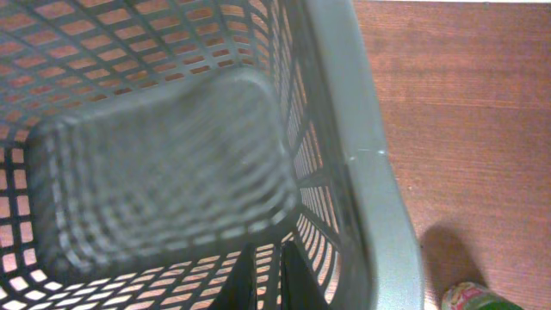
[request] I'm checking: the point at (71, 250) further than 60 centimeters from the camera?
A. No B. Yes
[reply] A.
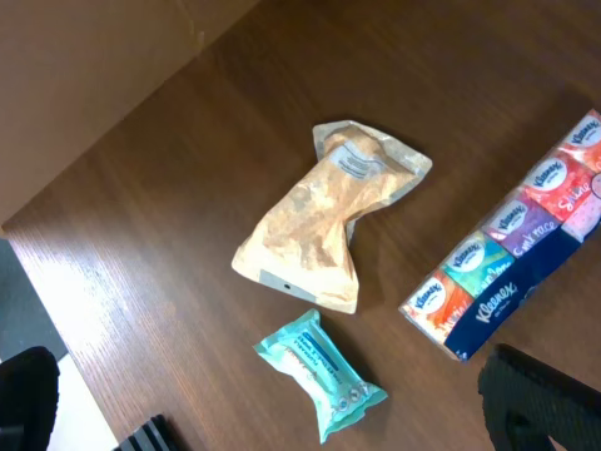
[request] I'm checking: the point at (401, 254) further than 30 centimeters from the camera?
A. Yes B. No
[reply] A.
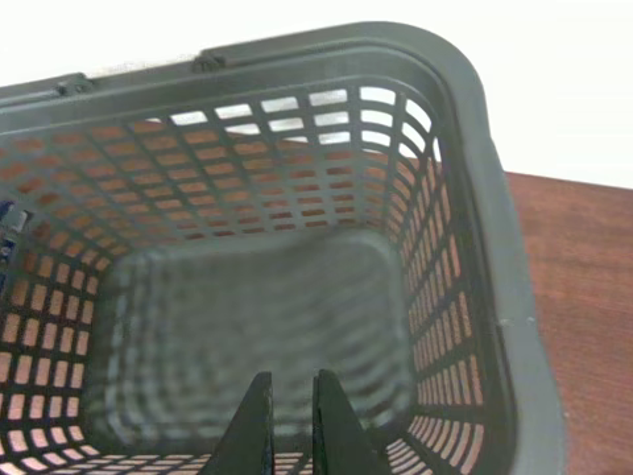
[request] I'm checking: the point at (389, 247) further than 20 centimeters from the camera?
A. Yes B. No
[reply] A.
